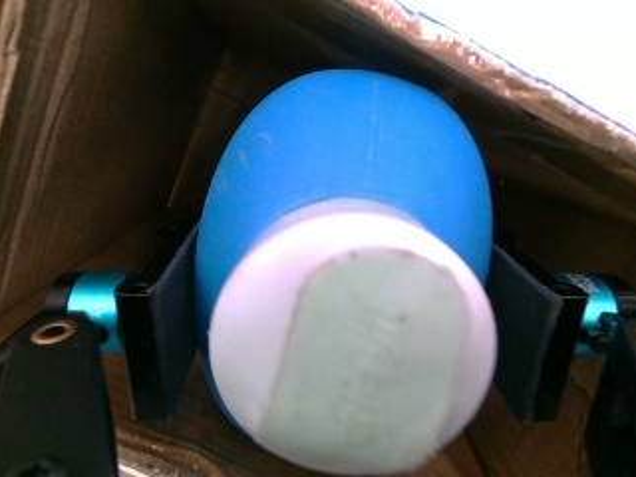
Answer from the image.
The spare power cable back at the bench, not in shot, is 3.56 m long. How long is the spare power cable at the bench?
The spare power cable is 3.56 m long.
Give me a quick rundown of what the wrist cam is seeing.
A blue, rounded bottle-like container with a white cap sits between two black gripper pads with teal parts on either side. The cap has a pale greenish patch on its face. Brown cardboard walls surround it, like the inside of a box.
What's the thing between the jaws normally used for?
It looks like a bottle, which is normally used to hold and dispense a liquid or similar contents.
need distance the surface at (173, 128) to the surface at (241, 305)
approx 14.8 cm
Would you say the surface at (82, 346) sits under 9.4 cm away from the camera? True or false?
true
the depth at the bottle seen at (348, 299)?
About 5.9 cm from the camera.
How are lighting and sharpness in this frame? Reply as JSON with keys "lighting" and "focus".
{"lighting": "uneven, dim in the background with a bright area at top right", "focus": "soft, slightly blurry"}
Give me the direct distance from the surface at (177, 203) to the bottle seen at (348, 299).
I'd say 19.6 cm.
